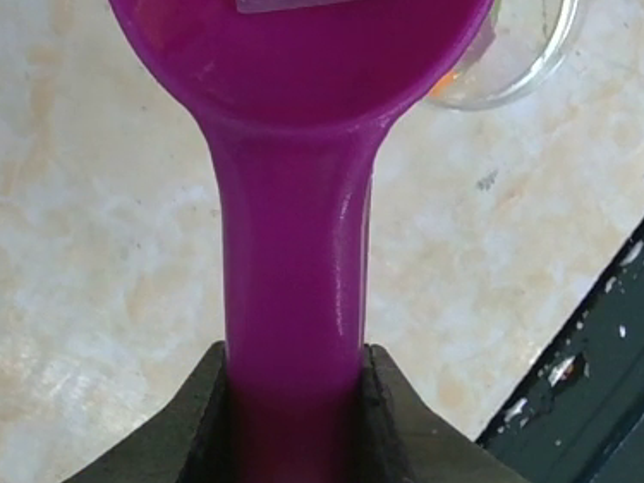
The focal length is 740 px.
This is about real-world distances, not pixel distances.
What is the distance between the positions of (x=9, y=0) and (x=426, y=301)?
0.211 m

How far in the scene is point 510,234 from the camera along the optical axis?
34.2 centimetres

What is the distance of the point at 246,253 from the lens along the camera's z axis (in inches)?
4.52

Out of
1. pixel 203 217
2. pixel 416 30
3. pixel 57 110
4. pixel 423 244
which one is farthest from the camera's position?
pixel 423 244

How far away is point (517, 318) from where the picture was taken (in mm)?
354

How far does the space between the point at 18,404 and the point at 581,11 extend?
292 mm

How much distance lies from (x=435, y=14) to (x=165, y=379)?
249 millimetres

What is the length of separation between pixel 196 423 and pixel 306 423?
0.026 meters

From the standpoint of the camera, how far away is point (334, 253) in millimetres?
114

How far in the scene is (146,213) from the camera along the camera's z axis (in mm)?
301

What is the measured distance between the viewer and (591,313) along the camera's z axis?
36.1cm

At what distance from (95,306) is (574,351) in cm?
22.7

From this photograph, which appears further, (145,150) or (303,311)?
(145,150)

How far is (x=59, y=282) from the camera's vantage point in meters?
0.299

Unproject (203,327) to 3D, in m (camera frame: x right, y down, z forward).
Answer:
(-0.051, 0.037, 0.319)

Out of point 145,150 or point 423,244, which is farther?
point 423,244

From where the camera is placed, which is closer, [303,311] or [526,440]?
[303,311]

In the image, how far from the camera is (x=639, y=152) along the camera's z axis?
34.6cm

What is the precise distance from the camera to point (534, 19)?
0.318 meters

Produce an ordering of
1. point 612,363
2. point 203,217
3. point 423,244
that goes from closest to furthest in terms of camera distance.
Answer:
point 203,217 → point 423,244 → point 612,363

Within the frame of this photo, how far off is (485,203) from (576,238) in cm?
5.1

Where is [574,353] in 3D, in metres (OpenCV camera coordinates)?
(0.123, 0.055, 0.365)

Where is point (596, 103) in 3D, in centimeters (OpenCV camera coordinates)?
(12.2, -6.1, 33.5)
